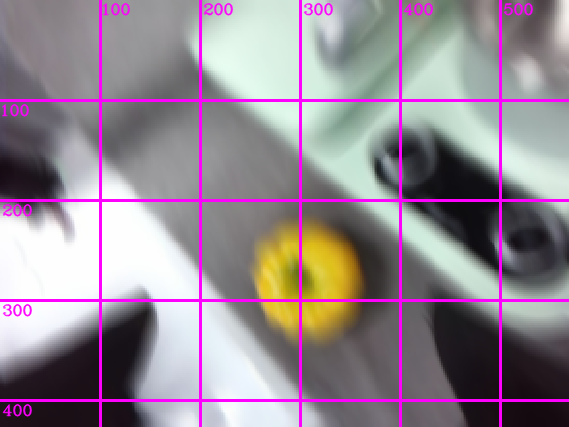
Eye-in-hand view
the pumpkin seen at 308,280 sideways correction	0.012 meters right
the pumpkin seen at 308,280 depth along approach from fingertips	0.141 meters
